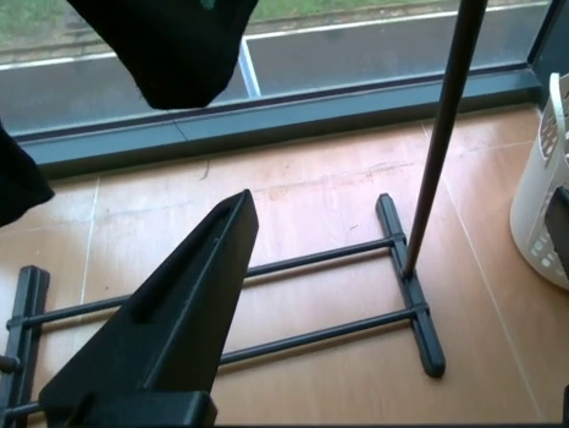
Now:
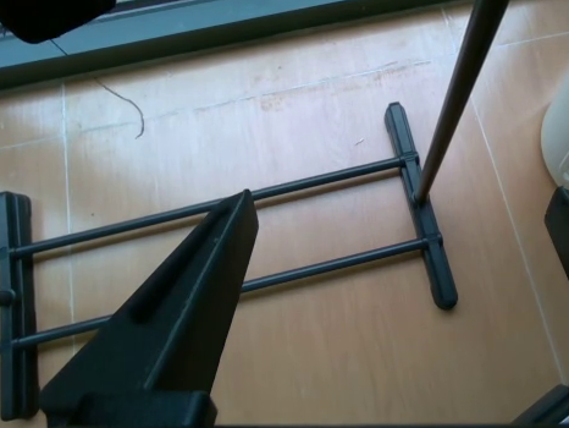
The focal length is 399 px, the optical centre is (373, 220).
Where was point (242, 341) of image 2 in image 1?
[238, 409]
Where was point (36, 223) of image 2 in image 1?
[51, 295]
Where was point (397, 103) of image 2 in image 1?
[386, 194]
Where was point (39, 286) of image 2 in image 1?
[43, 356]
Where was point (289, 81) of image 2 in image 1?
[295, 177]
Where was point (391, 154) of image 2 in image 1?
[381, 236]
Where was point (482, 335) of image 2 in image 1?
[471, 401]
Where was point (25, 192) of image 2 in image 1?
[46, 268]
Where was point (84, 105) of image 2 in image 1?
[114, 194]
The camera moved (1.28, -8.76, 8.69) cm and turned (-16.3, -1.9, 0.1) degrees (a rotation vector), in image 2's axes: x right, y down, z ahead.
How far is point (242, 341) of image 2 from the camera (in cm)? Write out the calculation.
Match in image 1: (238, 409)
Lens distortion: small
With the camera's turn undone = (238, 409) rotated by (16.3, 1.9, -0.1) degrees = (264, 283)
Disparity in y = 283 - 341 = -58 px
Pixels from centre = 283 - 220 = 63 px
Depth = (focal length × move down - pixels from centre × move ahead) / disparity = (399 × (-8.76) - 63 × 8.69) / (-58) = (-3495.24 - 547.47) / (-58) = -4042.71 / (-58) = 69.7 cm
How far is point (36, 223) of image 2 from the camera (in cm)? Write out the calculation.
Match in image 1: (51, 295)
Lens distortion: small
With the camera's turn undone = (51, 295) rotated by (16.3, 1.9, -0.1) degrees = (76, 181)
Disparity in y = 181 - 223 = -42 px
Pixels from centre = 181 - 220 = -39 px
Depth = (focal length × move down - pixels from centre × move ahead) / disparity = (399 × (-8.76) - (-39) × 8.69) / (-42) = (-3495.24 - (-338.91)) / (-42) = -3156.33 / (-42) = 75.2 cm
